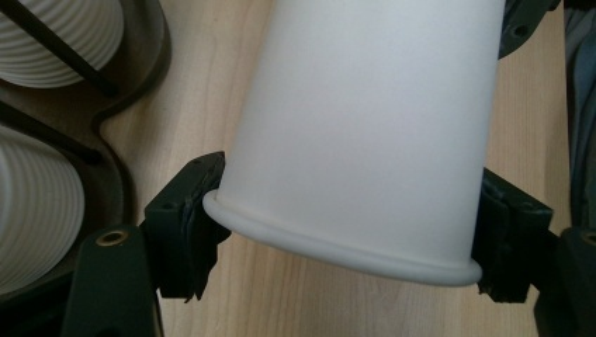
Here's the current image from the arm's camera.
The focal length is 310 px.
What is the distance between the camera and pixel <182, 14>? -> The camera sees pixel <182, 14> at a depth of 7.5 inches.
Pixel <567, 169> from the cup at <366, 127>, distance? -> A straight line from pixel <567, 169> to the cup at <366, 127> would be 9.3 inches long.
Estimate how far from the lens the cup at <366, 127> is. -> Along the camera's viewing axis, the cup at <366, 127> is 2.2 inches out.
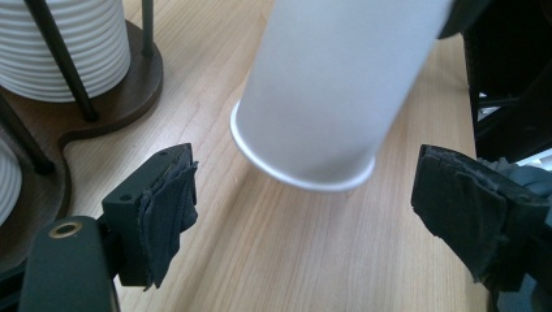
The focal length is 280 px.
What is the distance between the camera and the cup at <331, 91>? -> The camera sees the cup at <331, 91> at a depth of 3.8 inches.
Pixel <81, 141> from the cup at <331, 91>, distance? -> A straight line from pixel <81, 141> to the cup at <331, 91> would be 6.1 inches long.
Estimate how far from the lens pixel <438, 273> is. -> Along the camera's viewing axis, pixel <438, 273> is 8.0 inches out.
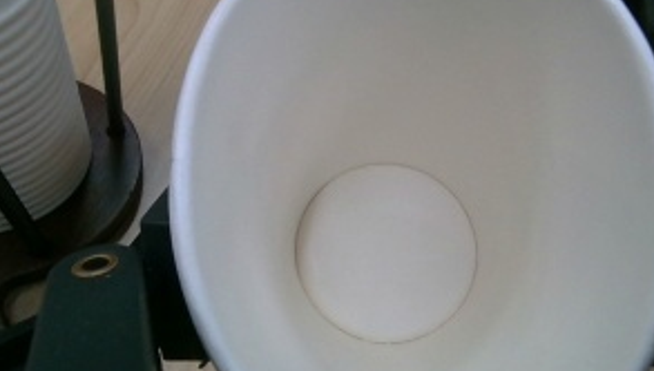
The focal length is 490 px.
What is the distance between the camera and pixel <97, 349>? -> The camera sees pixel <97, 349> at a depth of 2.2 inches.
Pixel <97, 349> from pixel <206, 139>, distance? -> A straight line from pixel <97, 349> to pixel <206, 139> would be 1.2 inches long.
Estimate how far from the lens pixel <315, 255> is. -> Along the camera's viewing axis, pixel <315, 255> is 4.6 inches out.
